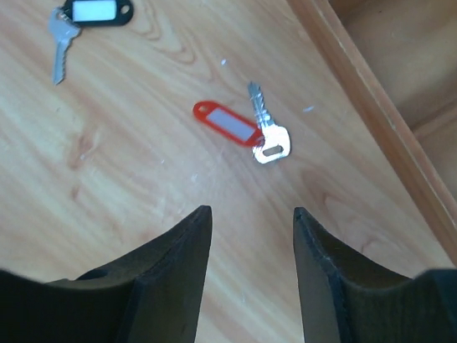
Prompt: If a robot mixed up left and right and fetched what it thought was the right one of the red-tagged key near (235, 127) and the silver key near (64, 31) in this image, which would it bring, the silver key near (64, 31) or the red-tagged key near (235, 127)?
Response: the silver key

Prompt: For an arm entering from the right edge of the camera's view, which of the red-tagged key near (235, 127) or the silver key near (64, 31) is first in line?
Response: the red-tagged key

